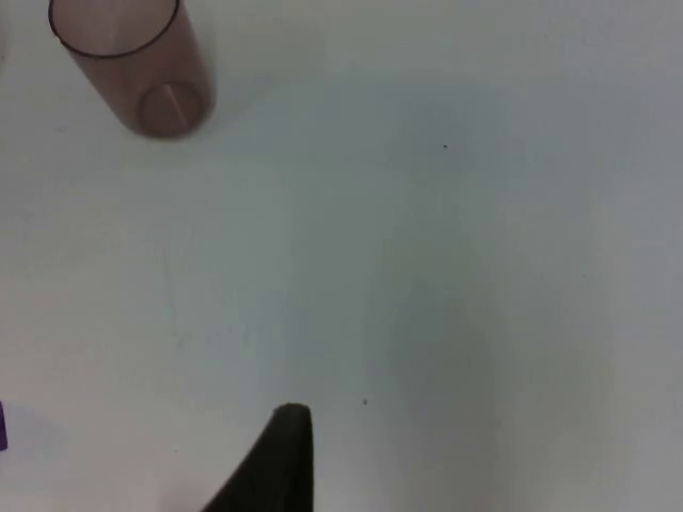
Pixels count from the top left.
Quick one: the spot at pixel <59, 246> nearer the lens than the cup seen at <130, 63>? -> no
Compute the depth of the spot at pixel <21, 118> in camera coordinates. Use mm. -> 442
Out of the spot at pixel <242, 473> and the spot at pixel <636, 168>, which is closer in? -> spot at pixel <242, 473>
How far does the camera sit from the spot at pixel <534, 441>? Use mm. -> 357
Camera-to-spot at pixel <443, 160> range? Use mm. -> 416
Depth estimate for the spot at pixel <447, 444>, please. Use mm. -> 358
Measure the straight-line distance from the spot at pixel <59, 246> to the cup seen at <130, 63>. Use mm. -> 131
Judging from the image, how far is the spot at pixel <242, 473> from the spot at pixel <443, 160>? Use mm. -> 349
